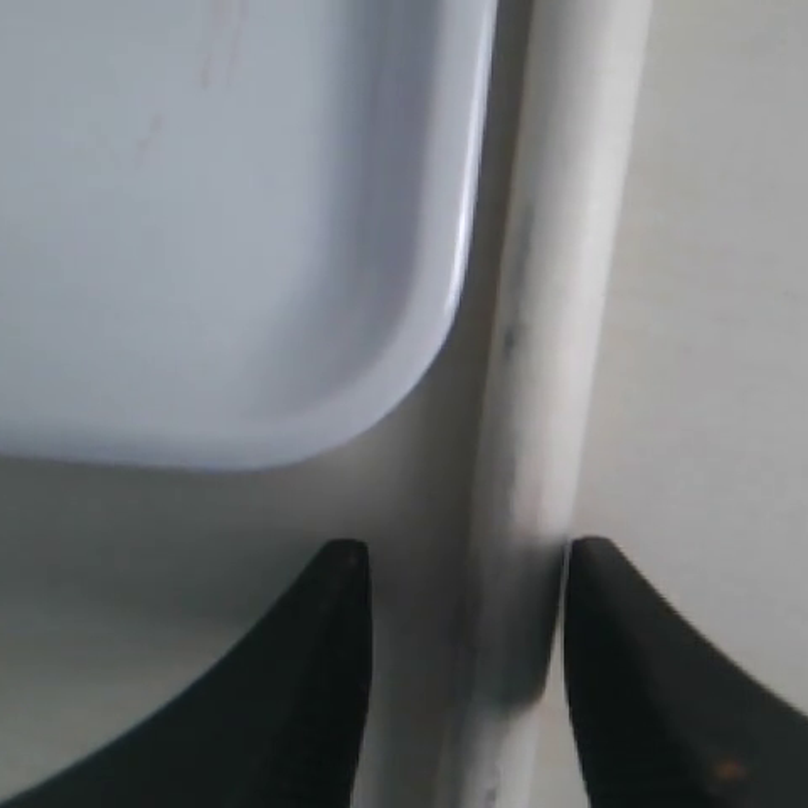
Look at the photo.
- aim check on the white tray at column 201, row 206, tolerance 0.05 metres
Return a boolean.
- False
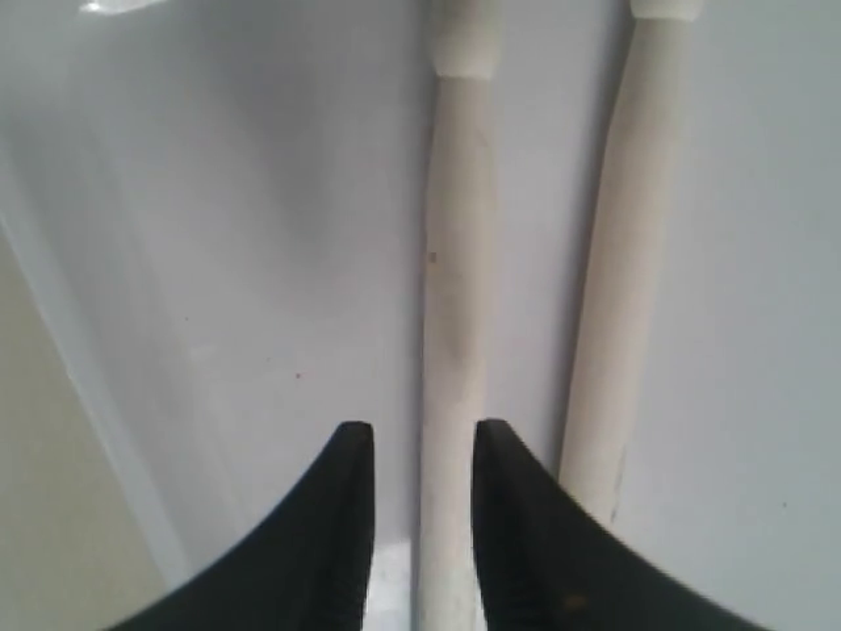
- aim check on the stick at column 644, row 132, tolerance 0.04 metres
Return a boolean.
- False
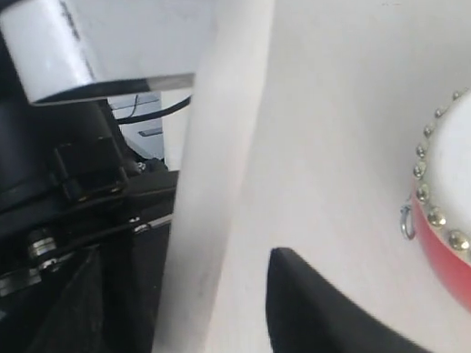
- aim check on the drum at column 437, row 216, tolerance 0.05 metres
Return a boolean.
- False
